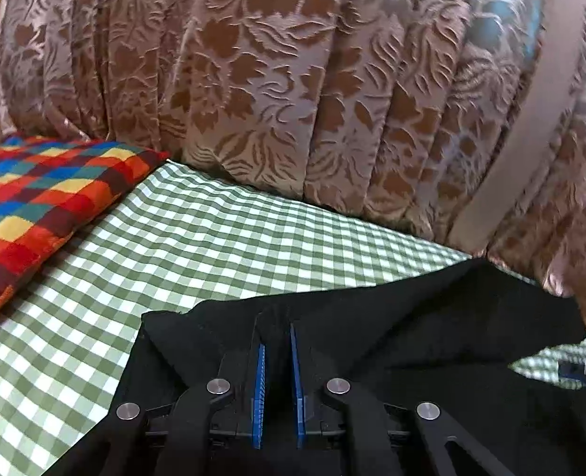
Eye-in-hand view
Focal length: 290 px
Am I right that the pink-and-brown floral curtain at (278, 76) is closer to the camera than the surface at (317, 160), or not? Yes.
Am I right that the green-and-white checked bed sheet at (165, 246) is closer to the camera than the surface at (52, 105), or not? Yes.
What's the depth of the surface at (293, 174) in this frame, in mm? 488 millimetres.
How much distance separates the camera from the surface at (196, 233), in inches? 14.7 inches.
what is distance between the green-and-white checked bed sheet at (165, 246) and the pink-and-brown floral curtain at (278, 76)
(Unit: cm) 28.2 centimetres.
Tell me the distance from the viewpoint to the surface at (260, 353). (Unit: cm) 9.2 centimetres.
